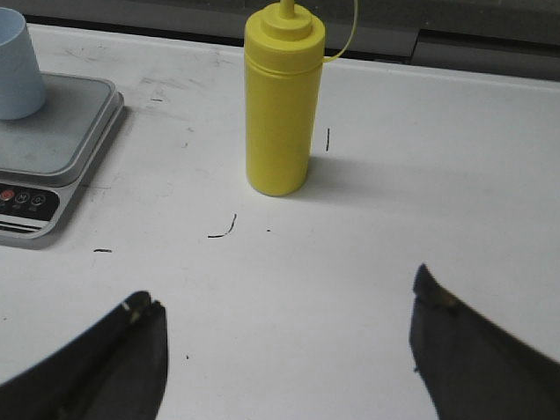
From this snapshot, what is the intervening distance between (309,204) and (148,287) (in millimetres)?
169

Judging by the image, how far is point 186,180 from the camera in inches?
17.31

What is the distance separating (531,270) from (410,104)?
24.1 cm

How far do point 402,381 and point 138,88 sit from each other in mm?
429

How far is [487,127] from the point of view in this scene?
517 mm

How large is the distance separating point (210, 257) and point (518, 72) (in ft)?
1.593

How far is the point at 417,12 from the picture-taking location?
0.525m

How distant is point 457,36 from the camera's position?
55.4 centimetres

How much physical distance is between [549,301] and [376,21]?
37.1 centimetres

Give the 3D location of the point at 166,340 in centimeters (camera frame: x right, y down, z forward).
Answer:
(-3.0, 3.5, 11.7)

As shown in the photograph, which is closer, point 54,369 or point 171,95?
point 54,369

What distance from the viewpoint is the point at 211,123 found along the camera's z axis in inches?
19.48

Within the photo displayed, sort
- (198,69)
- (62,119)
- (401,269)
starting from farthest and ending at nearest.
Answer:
1. (198,69)
2. (62,119)
3. (401,269)

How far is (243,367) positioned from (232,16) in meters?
0.444

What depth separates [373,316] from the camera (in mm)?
360

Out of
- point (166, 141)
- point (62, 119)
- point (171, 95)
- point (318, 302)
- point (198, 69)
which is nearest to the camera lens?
point (318, 302)

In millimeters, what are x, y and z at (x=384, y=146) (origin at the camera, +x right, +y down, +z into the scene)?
(118, -72, 489)

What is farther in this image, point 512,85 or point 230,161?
point 512,85

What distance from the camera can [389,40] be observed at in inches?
22.49

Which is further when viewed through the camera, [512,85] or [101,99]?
[512,85]

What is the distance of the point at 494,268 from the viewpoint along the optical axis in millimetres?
396

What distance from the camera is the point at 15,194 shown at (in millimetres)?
388

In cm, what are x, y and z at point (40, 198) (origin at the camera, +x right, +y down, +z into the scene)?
(-21.4, -1.0, 38.8)
